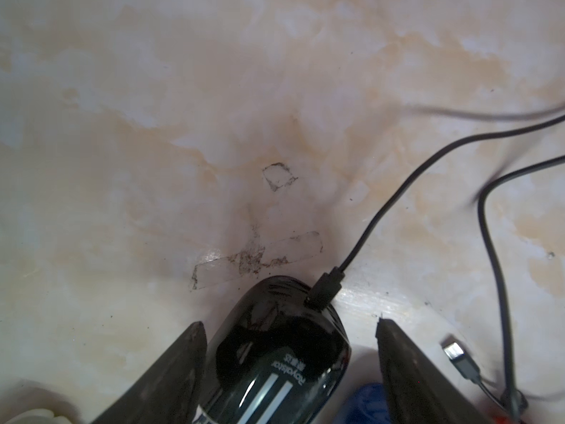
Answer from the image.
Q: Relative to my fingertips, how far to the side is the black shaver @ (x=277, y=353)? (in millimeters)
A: left: 4 millimeters
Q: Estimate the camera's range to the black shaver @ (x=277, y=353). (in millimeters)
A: around 91 millimeters
